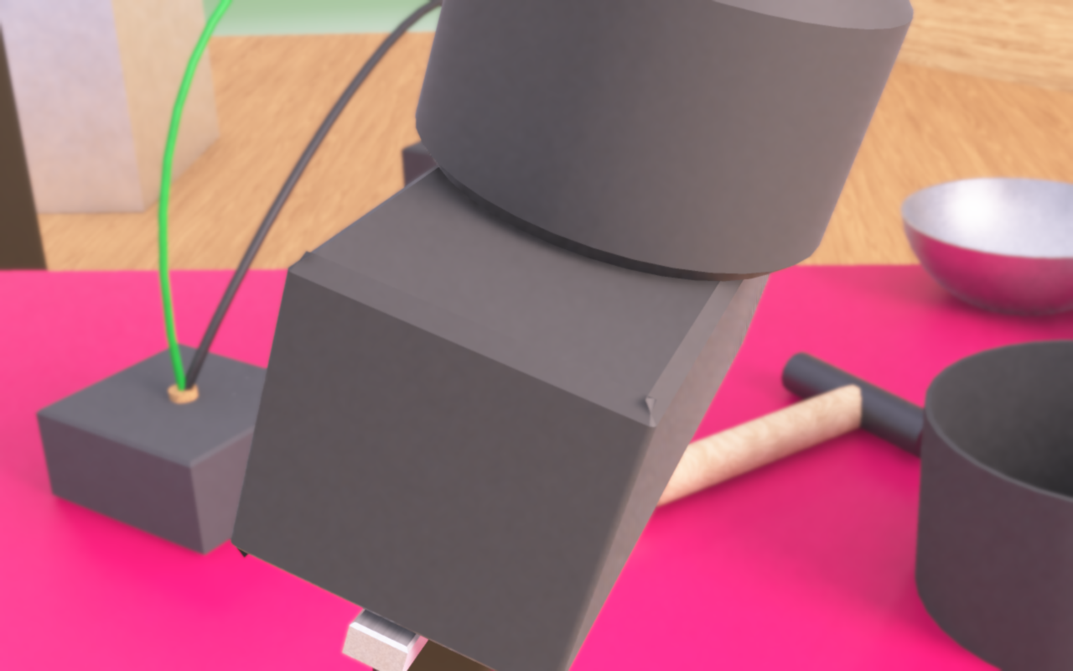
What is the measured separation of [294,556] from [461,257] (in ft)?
0.154

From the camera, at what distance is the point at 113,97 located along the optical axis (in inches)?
132.20

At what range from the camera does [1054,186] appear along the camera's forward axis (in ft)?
3.424

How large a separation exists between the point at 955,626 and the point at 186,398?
1.364 feet

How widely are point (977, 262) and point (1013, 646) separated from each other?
0.374 meters

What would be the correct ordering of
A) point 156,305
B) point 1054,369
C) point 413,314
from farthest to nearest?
point 156,305 → point 1054,369 → point 413,314

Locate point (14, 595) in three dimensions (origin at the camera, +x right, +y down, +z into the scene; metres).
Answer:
(-0.261, 0.130, 0.701)

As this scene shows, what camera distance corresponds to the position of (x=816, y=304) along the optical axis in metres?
1.004

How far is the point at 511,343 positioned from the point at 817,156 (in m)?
0.054

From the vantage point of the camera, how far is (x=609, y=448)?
168mm

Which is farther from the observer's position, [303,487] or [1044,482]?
[1044,482]

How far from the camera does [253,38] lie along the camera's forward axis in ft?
17.592

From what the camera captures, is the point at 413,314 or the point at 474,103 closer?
the point at 413,314

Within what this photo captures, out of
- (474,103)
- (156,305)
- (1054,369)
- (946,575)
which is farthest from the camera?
(156,305)

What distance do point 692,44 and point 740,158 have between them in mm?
18

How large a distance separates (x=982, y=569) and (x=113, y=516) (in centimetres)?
45.0

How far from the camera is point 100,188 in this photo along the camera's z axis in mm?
3455

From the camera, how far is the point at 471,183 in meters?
0.197

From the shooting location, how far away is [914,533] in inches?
28.49

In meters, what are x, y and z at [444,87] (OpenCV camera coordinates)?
(-0.013, -0.035, 0.200)

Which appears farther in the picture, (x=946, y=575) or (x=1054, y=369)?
(x=1054, y=369)

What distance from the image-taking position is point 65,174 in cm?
344.7

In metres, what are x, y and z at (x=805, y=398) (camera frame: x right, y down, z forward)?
(0.165, 0.039, 0.858)
